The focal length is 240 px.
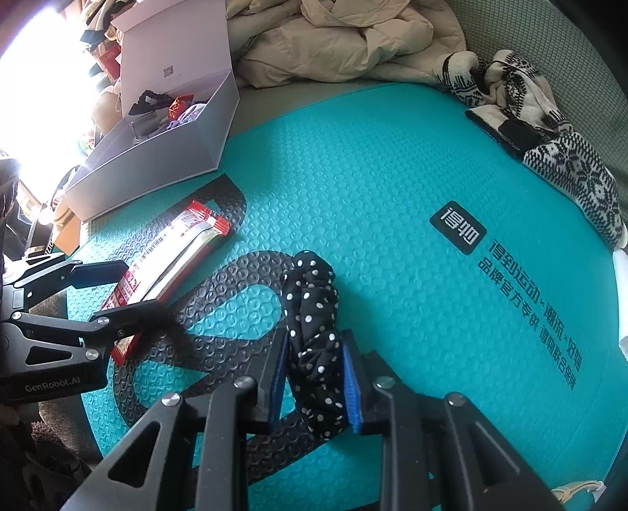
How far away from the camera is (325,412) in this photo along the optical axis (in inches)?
3.84

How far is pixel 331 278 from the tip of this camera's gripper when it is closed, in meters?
0.034

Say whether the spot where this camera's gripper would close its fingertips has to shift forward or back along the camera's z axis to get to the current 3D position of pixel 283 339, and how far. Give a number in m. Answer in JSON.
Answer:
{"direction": "back", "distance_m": 0.022}

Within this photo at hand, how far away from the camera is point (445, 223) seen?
0.158 m

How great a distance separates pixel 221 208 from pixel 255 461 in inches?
7.36

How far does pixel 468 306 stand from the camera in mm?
128

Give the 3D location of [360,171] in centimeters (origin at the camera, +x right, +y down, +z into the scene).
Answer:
(4.2, -8.4, 19.0)

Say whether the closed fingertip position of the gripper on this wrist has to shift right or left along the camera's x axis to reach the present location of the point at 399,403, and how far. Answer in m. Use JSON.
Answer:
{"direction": "right", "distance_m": 0.027}

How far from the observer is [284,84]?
34.0 cm

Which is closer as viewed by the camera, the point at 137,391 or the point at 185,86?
the point at 137,391

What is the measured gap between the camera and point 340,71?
30.3 centimetres

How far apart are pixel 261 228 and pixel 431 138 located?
0.207m

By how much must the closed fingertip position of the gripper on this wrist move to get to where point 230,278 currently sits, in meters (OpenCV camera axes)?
(-0.056, -0.031, 0.027)

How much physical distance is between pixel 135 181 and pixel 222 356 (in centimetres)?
21.1

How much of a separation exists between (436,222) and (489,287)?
62 millimetres

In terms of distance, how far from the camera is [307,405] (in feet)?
0.327

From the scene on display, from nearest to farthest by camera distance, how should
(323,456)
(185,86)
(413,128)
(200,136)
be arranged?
(323,456), (200,136), (413,128), (185,86)

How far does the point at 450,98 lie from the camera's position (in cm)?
27.7

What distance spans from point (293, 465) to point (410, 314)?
0.109m

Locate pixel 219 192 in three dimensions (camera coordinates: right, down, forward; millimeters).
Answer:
(-84, -71, 198)

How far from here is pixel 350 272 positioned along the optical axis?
149mm

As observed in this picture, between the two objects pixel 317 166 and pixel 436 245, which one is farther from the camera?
pixel 317 166

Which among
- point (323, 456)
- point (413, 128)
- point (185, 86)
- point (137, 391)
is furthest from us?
point (185, 86)

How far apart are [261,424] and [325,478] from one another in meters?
0.074

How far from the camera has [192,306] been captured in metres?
0.149

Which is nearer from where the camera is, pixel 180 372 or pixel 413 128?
pixel 180 372

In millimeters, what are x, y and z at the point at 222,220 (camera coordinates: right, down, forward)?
(-68, -38, 172)
